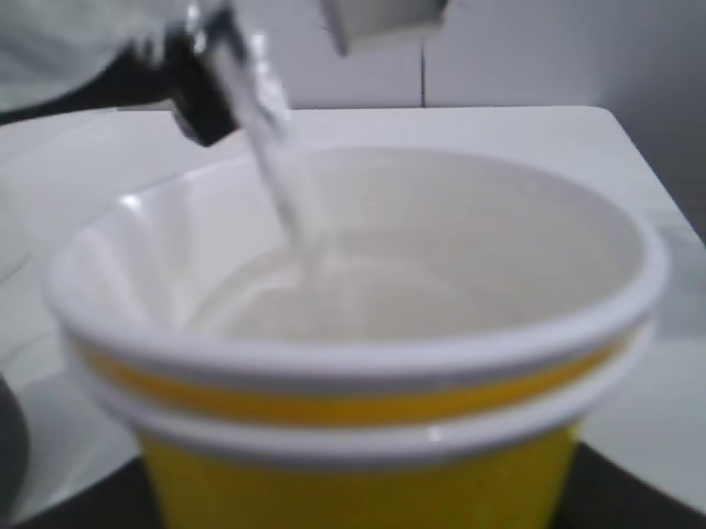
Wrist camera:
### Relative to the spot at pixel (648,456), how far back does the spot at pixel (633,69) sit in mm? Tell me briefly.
The spot at pixel (633,69) sits 329 mm further back.

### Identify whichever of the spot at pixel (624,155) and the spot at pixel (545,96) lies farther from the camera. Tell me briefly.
It's the spot at pixel (545,96).

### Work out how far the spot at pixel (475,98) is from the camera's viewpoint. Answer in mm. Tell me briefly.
Maybe 580 mm.

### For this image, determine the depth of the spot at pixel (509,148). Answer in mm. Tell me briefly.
I'd say 476 mm.

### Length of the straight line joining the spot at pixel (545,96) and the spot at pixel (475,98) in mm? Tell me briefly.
About 70 mm, straight-line.

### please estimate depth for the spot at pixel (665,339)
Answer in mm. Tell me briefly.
Looks like 254 mm.

